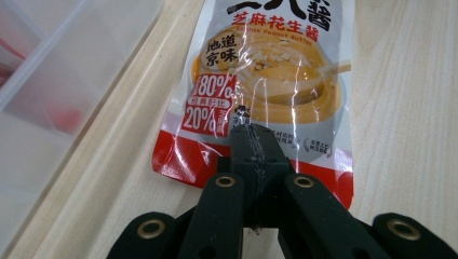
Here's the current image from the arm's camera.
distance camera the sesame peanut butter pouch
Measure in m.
Roughly 0.112 m
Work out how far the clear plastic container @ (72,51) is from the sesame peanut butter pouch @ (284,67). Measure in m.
Roughly 0.089 m
